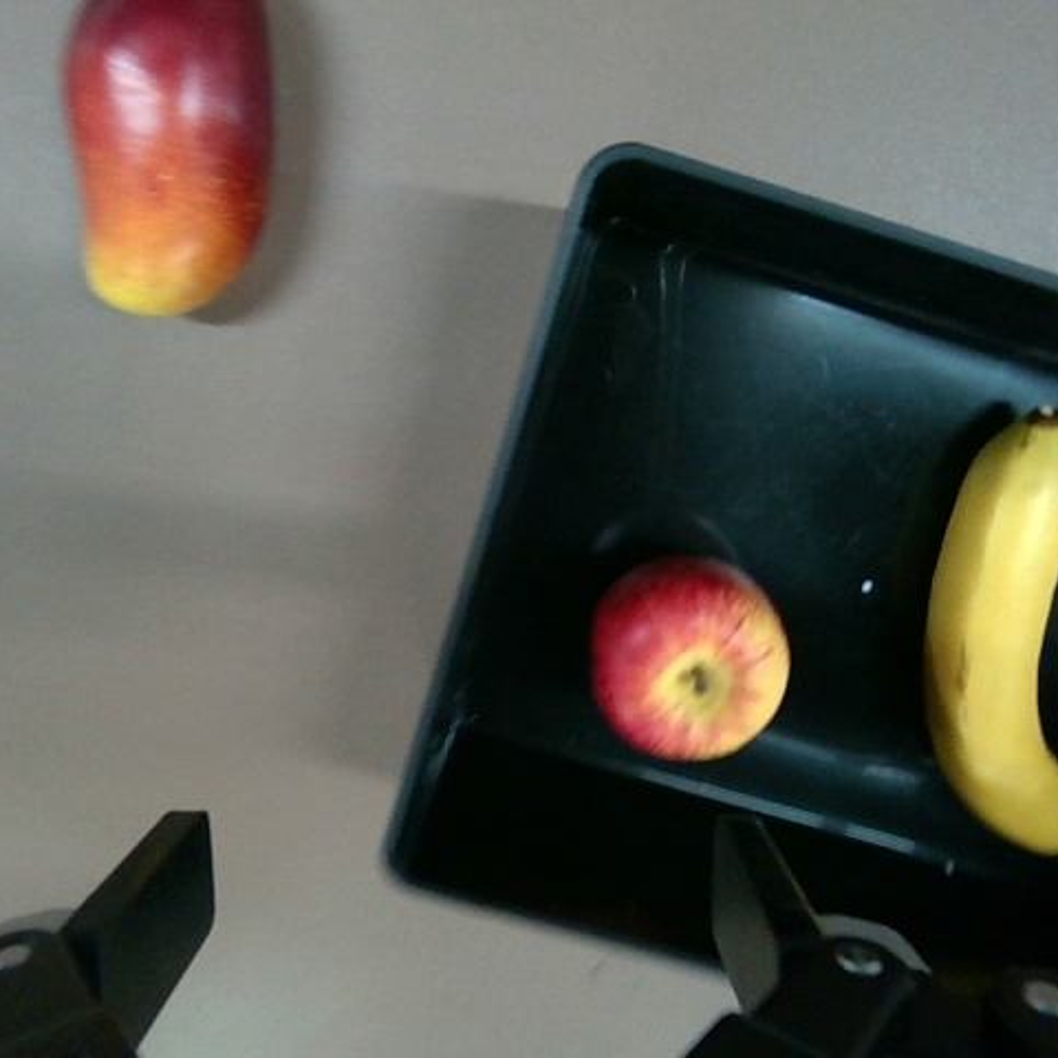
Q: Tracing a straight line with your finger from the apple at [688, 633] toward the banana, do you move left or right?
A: Right.
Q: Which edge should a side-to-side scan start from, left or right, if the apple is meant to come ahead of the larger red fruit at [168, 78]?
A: Right.
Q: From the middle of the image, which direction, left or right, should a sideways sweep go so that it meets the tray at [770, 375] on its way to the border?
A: Right.
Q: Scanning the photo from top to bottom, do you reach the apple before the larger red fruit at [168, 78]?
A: No.
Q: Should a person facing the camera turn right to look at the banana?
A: No.
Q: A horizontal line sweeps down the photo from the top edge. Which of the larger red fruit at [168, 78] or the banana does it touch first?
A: The larger red fruit.
